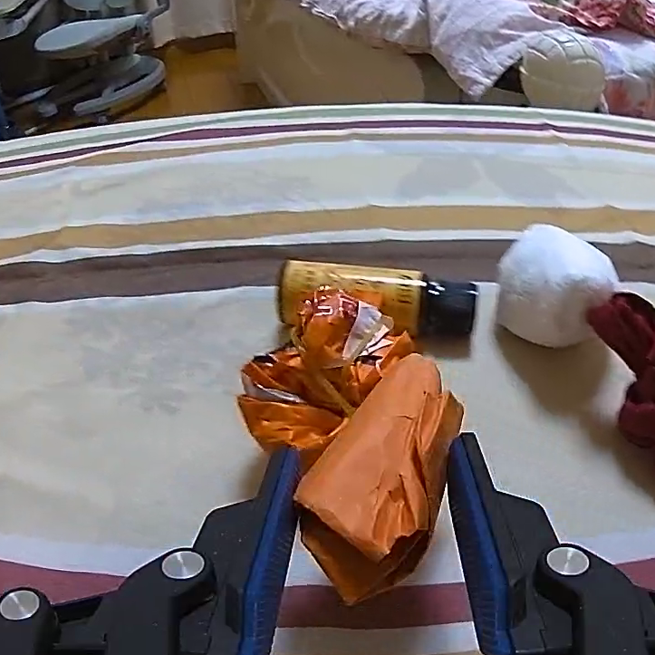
1. Hey, how wide's the orange paper bag @ (372, 490), in cm?
My estimate is 2.7 cm.
2. What's the spatial distance between the orange paper bag @ (372, 490) and the bottle @ (428, 306), in cm?
Straight line: 9.6 cm.
3. What's the z-distance of the orange paper bag @ (372, 490) from the camera, in cm?
I'd say 10.4 cm.
4. How far from the camera would you say the bottle @ (428, 306) is, in cm?
Close to 19.0 cm.
